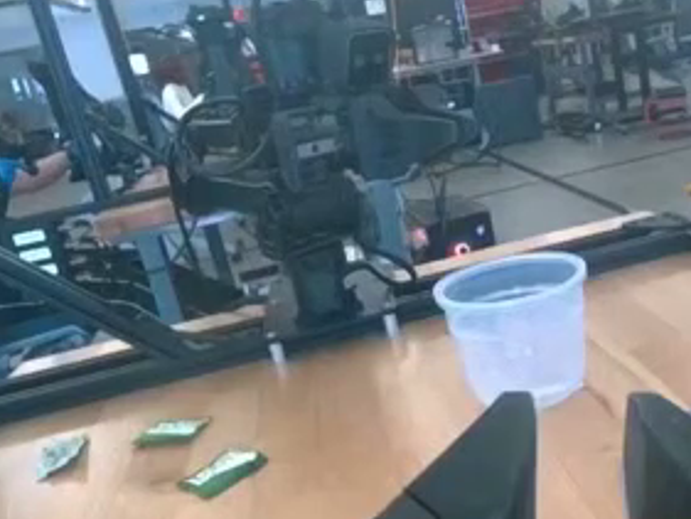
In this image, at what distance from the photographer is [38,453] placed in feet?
2.186

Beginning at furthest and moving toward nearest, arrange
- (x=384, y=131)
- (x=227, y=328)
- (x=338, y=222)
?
(x=227, y=328) > (x=338, y=222) > (x=384, y=131)

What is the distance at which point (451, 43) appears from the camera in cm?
482.1

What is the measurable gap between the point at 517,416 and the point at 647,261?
0.699m

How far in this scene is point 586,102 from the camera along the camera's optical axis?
487.2 centimetres

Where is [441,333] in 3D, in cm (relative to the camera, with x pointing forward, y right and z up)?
(68.9, 8.5, -6.4)

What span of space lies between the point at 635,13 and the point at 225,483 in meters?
4.904

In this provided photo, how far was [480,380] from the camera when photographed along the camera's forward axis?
52.1cm

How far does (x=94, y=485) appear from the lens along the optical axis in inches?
23.02

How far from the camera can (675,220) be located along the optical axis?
2.547ft

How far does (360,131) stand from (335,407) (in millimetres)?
205

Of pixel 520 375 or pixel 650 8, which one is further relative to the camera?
pixel 650 8

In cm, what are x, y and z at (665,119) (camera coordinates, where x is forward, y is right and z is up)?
(456.0, 191.9, 85.6)

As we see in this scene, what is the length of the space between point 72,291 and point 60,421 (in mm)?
119

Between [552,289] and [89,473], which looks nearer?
[552,289]

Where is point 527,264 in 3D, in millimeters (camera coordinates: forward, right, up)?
(553, 130, -3)

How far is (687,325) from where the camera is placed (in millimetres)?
576

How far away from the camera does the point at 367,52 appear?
0.626m

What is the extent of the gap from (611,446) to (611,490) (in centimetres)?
4.4

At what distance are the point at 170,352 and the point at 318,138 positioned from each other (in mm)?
263

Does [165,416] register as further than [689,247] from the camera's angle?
No

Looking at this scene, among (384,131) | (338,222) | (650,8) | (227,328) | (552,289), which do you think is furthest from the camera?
(650,8)

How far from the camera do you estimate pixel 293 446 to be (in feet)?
1.832
